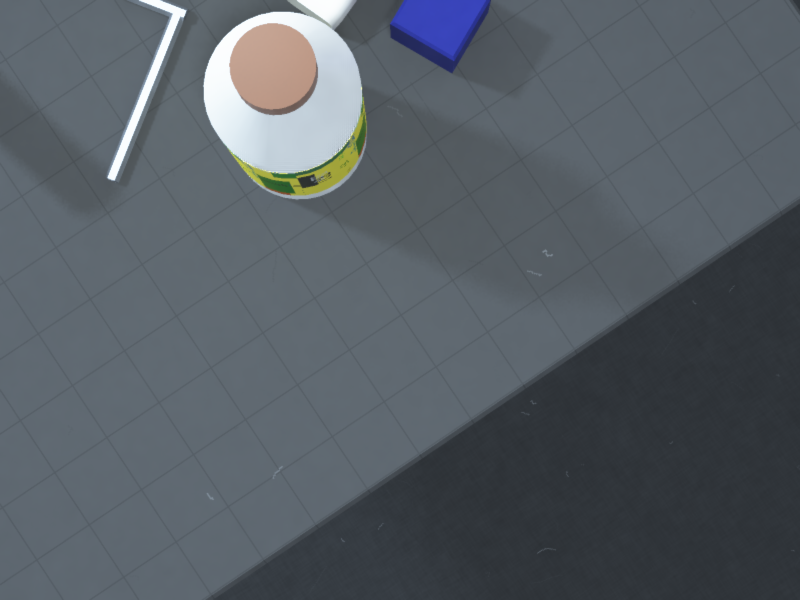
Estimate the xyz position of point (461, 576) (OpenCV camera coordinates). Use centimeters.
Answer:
(5.3, 23.8, 144.1)

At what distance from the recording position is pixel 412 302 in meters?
0.728

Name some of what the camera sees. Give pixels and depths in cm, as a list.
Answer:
- hex key (149, 82): 72.7 cm

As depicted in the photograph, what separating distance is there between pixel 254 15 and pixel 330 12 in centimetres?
3.9

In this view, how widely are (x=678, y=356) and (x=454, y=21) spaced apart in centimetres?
79.6

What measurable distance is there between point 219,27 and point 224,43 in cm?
11.7

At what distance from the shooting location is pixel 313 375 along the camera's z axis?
28.60 inches

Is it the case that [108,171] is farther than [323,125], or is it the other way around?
[108,171]

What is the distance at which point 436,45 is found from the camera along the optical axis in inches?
27.63

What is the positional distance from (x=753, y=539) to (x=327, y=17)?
2.836ft

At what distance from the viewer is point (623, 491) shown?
1444 millimetres

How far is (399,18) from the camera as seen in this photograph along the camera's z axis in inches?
27.65

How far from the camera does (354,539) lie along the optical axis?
1.442 metres

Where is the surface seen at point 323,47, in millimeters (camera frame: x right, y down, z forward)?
(-28, -91, 607)

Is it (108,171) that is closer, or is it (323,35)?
(323,35)

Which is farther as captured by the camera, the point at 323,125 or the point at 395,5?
the point at 395,5

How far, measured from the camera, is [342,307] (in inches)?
28.65

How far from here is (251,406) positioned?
2.381ft
